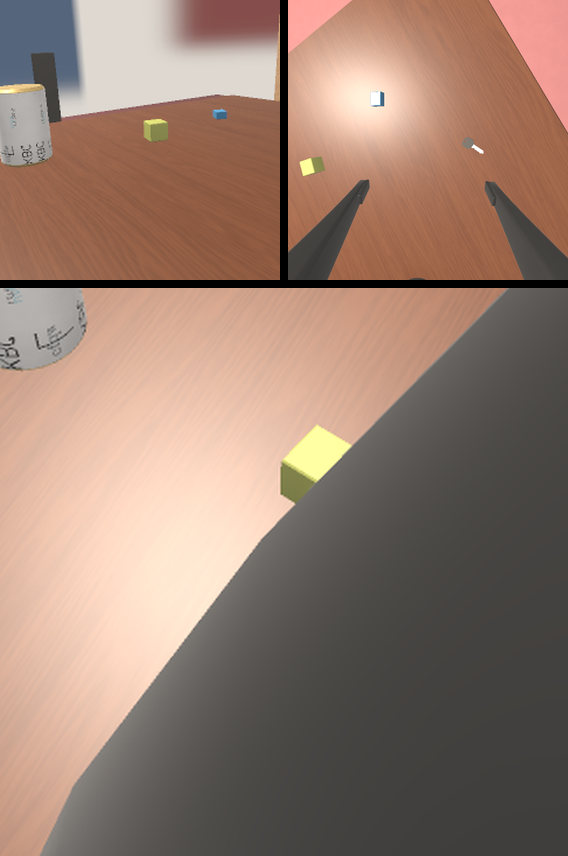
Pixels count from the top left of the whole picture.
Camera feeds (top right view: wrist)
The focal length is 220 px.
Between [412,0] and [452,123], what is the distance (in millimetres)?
250

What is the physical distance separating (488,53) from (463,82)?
0.212 ft

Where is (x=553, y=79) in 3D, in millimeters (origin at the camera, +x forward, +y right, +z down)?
(1124, 638, -311)

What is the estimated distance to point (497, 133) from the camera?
15.15 inches

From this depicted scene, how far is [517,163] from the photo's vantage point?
1.237ft

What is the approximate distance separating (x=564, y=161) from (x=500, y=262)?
207 millimetres

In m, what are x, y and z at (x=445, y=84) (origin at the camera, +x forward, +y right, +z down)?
(0.407, 0.032, -0.103)

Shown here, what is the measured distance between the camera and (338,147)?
472 mm

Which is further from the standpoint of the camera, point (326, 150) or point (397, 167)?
point (326, 150)

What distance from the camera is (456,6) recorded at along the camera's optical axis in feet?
1.303

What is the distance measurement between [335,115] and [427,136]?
0.211 meters

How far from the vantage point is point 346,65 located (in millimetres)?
461

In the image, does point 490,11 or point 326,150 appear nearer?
point 490,11

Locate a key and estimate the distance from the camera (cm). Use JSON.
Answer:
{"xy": [471, 144], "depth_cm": 39.4}

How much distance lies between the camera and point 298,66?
49.5 cm

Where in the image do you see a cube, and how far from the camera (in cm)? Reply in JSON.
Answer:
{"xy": [312, 166], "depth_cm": 45.3}

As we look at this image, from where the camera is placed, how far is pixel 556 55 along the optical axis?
3.667 ft

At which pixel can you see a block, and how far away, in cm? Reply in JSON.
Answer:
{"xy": [377, 98], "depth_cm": 42.6}

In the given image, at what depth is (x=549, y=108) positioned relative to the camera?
362 millimetres
